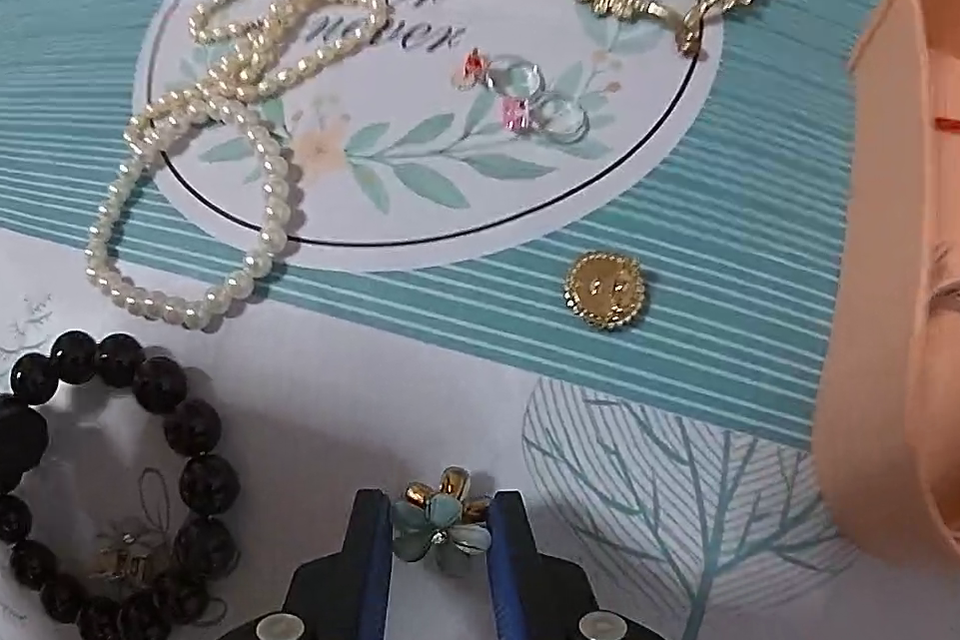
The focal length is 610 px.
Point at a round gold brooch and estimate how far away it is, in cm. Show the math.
Pixel: (608, 293)
Edges: (562, 289), (647, 294)
Size in the image = sqrt((647 - 562)^2 + (294 - 289)^2) = 85 px
Real size ≈ 2.1 cm
Distance = focal length * real size / size in the image = 610 * 2.1 / 85 = 15.1 cm
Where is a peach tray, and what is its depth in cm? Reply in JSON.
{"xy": [868, 298], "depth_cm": 11.2}
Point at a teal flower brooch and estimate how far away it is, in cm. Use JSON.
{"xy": [441, 527], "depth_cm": 13.2}
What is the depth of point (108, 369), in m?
0.155
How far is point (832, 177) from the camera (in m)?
0.140
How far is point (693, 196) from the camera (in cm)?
14.6
